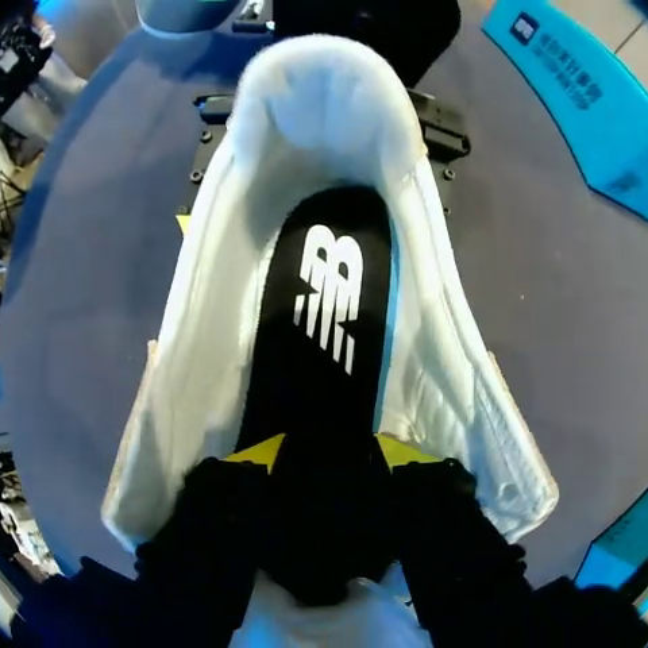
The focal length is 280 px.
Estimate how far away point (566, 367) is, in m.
0.16
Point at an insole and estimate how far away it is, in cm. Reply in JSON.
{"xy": [323, 309], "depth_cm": 11.3}
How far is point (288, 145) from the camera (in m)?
0.07
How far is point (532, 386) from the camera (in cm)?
15.9
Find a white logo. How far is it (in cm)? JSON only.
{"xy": [332, 263], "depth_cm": 11.3}
